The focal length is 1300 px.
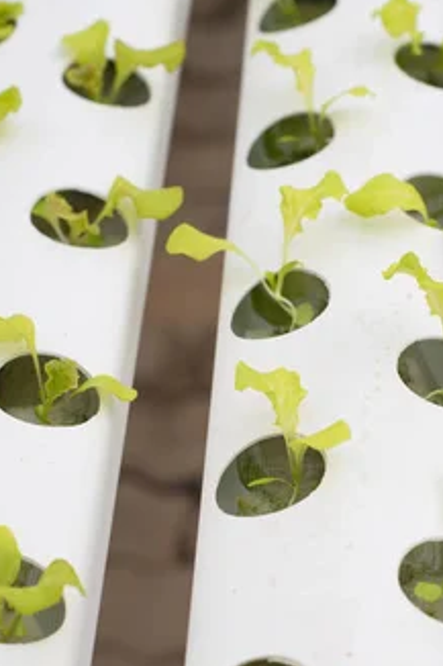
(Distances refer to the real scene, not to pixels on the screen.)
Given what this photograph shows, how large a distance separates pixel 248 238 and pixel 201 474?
0.47 feet

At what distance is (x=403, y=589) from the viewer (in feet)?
1.96

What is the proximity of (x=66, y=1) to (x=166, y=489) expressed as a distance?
0.35 meters

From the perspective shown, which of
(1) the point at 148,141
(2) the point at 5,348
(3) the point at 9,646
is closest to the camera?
(3) the point at 9,646

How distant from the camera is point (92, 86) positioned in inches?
33.0

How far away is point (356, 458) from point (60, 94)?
0.33 m

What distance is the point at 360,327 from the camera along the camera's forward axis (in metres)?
0.70

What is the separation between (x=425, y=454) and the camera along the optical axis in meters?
0.64

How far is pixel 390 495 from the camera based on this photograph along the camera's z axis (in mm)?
621

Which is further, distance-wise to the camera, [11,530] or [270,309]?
[270,309]

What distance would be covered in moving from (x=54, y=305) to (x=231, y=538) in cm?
18

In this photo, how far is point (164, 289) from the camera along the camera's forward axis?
0.87m

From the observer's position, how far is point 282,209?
0.71m

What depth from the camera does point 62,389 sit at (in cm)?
67

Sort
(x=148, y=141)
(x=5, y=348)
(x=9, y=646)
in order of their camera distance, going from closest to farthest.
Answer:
(x=9, y=646) < (x=5, y=348) < (x=148, y=141)

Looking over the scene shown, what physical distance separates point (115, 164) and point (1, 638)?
0.32 meters

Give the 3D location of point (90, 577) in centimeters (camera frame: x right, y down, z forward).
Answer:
(-6, 12, 62)

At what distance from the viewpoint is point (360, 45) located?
33.7 inches

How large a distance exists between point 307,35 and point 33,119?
0.20 metres

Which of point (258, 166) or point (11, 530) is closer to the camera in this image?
point (11, 530)

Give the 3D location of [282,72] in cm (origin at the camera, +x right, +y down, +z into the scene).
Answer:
(4, -17, 86)

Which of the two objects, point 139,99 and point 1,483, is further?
point 139,99

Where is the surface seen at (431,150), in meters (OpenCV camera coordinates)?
(0.13, -0.11, 0.79)
